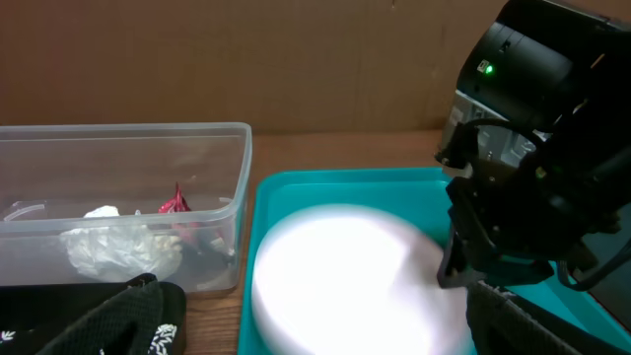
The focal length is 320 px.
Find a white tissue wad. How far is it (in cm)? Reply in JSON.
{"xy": [114, 252], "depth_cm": 24.4}
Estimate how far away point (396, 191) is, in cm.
43.7
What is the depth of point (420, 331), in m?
0.241
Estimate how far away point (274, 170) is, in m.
0.488
